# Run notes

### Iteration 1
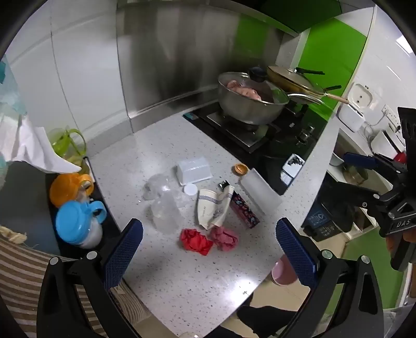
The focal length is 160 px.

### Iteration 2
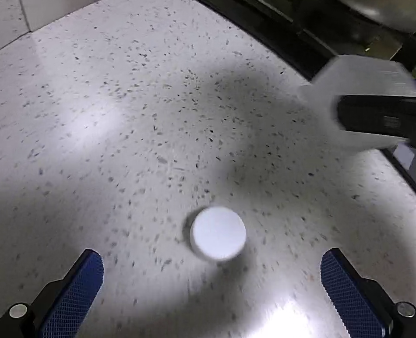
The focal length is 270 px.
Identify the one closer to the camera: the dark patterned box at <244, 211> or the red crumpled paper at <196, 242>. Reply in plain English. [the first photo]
the red crumpled paper
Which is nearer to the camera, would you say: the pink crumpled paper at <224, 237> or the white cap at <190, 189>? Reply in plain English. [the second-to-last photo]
I'd say the pink crumpled paper.
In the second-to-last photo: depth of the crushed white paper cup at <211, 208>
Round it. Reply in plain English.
It's 13 in away.
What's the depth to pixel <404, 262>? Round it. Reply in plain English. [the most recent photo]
It's 7 in away.
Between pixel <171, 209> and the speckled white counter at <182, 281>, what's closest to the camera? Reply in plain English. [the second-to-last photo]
I'd say the speckled white counter at <182, 281>.
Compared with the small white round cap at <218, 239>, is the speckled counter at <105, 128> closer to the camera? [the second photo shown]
no
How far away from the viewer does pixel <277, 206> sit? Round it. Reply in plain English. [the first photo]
Approximately 15 in.
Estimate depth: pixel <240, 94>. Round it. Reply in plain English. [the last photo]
I'd say 8 in.
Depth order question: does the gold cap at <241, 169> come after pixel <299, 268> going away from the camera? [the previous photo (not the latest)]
yes
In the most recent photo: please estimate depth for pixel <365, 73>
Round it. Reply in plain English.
5 in.
